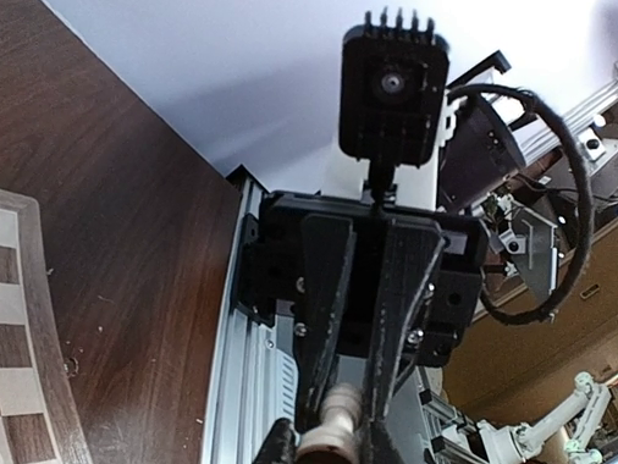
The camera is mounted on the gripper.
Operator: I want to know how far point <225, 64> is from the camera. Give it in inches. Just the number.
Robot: 24.1
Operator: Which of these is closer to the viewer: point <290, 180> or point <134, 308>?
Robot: point <134, 308>
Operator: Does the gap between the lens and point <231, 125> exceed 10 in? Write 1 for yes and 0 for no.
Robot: 1
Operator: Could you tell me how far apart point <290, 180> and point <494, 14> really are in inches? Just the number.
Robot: 18.3
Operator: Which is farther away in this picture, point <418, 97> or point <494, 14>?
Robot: point <494, 14>
